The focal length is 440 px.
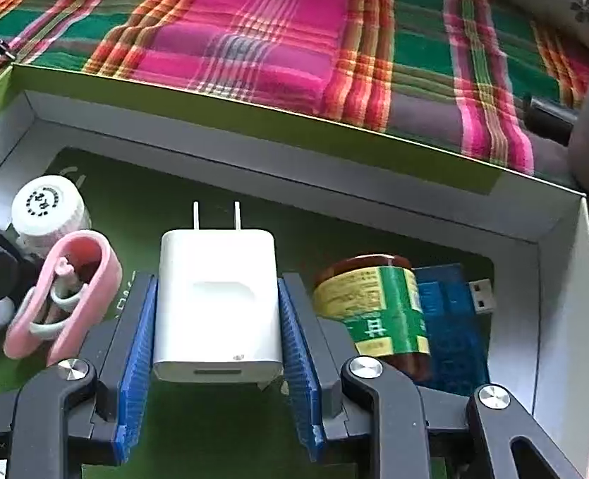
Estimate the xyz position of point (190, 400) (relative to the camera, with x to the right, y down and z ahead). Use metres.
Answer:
(-0.030, 0.050, 0.125)

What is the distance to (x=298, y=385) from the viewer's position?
0.092 metres

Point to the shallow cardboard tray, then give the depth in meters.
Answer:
[561,302], 0.137 meters

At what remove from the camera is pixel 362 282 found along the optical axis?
4.58 inches

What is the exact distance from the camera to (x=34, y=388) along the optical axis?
0.069 m

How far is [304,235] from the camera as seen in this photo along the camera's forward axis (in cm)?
15.8

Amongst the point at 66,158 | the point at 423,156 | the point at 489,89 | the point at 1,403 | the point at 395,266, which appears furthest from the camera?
the point at 489,89

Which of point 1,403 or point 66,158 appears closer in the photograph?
point 1,403

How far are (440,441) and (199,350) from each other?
5.9 centimetres

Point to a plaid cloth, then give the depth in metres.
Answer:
(258, 36), 0.224 metres

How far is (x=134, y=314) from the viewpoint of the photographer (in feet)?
0.316

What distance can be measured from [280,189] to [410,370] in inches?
3.36

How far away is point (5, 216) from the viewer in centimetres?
14.8

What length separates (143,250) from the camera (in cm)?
14.8

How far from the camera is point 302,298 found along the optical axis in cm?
10.9

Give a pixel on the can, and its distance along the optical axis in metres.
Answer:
[374,302], 0.113 metres

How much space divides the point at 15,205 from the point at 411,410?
139 millimetres

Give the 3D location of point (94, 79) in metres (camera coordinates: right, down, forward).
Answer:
(-0.076, -0.061, 0.146)

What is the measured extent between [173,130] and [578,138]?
0.608 feet

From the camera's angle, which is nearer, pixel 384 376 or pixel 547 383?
pixel 384 376

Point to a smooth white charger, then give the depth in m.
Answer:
[219,302], 0.109 m
